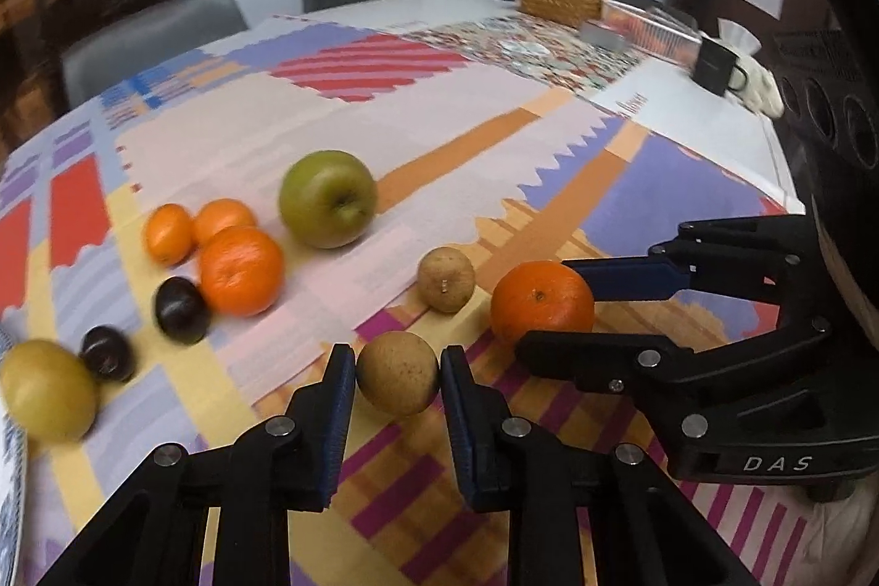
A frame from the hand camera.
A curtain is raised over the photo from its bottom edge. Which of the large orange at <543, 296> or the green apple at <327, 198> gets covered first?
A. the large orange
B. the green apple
A

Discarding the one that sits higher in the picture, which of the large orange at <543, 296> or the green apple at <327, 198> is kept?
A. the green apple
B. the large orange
B

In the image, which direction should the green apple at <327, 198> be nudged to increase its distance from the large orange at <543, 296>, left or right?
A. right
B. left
B

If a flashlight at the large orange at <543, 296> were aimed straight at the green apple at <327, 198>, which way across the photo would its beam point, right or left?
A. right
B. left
B

